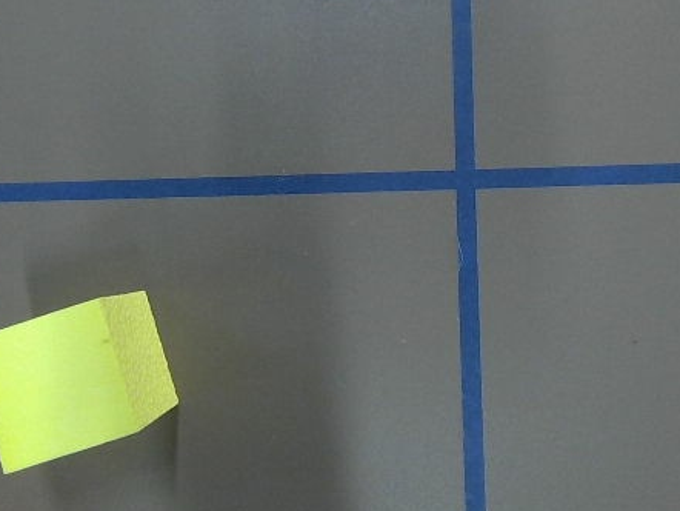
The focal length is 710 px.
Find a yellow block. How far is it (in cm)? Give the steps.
Pixel: (74, 379)
Edges: (52, 312), (95, 446)
Span in the image = √((95 - 52)² + (446 - 312)²) = 141 px
Actual span ≈ 5.9 cm
Distance = focal length × actual span / span in the image = 710 × 5.9 / 141 = 29.7 cm
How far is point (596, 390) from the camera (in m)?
0.351
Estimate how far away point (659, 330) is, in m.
0.351
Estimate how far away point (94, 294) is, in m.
0.367
